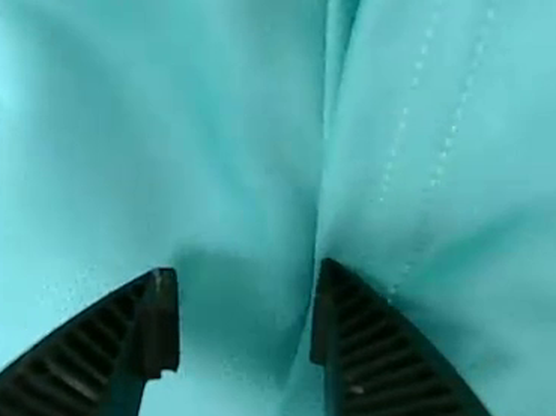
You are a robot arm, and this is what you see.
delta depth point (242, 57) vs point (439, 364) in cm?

2.1

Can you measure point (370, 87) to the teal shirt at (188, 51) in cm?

3.4

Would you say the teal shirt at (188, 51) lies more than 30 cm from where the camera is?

No

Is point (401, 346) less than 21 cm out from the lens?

Yes

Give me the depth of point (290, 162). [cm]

13.0

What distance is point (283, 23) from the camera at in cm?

12.3

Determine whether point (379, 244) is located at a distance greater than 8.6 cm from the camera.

Yes

